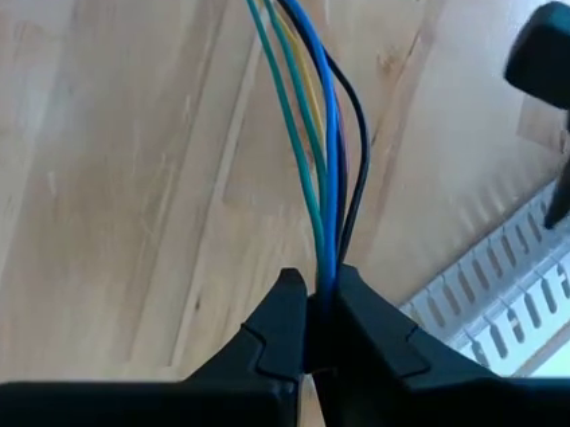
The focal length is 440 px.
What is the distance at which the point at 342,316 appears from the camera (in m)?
0.083

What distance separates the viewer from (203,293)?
8.50 inches

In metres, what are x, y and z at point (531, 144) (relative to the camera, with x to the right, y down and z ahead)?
(0.166, -0.047, 0.292)

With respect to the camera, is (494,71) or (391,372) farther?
(494,71)

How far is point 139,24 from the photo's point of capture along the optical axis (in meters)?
0.192

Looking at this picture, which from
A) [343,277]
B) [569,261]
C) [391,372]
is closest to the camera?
[391,372]

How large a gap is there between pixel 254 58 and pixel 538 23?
4.79 inches

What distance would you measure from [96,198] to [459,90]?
0.697 feet

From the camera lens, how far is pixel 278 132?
0.727 feet

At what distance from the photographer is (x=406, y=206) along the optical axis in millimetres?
258

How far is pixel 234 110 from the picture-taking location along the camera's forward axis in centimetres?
21.2

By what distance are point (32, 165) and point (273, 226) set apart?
0.368 feet

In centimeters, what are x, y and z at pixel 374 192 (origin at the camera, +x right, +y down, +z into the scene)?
(5.1, -1.2, 24.8)

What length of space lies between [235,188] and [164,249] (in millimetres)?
45

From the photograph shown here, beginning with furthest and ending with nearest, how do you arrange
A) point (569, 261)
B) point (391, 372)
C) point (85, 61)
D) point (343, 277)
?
point (569, 261)
point (85, 61)
point (343, 277)
point (391, 372)

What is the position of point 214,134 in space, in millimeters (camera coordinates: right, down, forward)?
(-34, -38, 210)

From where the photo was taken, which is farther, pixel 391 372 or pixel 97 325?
pixel 97 325

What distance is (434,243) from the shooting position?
269 mm

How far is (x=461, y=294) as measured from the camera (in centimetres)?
26.5

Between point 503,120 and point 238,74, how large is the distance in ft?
0.581

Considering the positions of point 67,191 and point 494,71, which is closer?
point 67,191

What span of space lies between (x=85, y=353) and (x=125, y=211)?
0.068m

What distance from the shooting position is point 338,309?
8.6 cm
